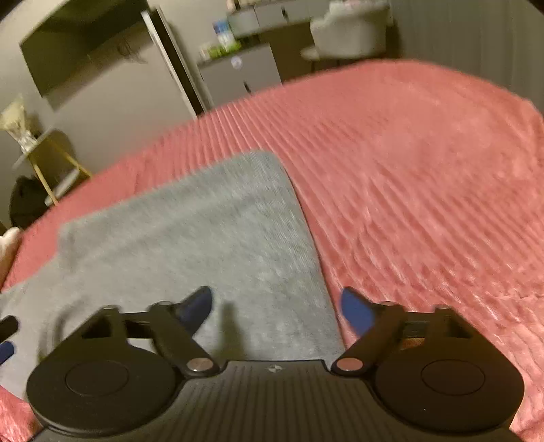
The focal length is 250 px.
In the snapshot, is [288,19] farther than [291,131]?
Yes

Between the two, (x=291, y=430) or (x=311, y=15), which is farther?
(x=311, y=15)

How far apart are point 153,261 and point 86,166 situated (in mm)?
2158

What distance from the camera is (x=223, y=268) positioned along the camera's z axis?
20.2cm

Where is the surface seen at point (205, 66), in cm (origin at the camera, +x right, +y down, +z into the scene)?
(-38.8, -90.3, 112.3)

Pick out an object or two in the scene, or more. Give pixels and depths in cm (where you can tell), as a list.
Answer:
- pants [190,238]: 22.8 cm
- yellow side table [44,163]
- grey cabinet [237,74]: 120.5 cm
- bedspread [424,190]: 20.8 cm
- light chair [350,24]: 88.5 cm

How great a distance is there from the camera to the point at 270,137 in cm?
34.2

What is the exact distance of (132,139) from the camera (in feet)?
5.513

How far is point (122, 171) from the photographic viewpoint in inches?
17.87

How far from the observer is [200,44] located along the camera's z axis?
4.239ft

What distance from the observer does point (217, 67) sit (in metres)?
1.144

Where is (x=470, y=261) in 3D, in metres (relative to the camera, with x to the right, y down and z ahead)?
(0.148, 0.022, 0.152)

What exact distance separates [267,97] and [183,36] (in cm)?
140.5

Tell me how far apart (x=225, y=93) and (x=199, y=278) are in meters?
1.369

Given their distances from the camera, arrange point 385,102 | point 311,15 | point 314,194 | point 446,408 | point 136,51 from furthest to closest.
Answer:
point 136,51 > point 311,15 > point 385,102 > point 314,194 > point 446,408

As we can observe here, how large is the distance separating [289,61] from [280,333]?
1537 millimetres

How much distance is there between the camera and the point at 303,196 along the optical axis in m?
0.245

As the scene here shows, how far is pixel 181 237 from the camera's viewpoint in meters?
0.231
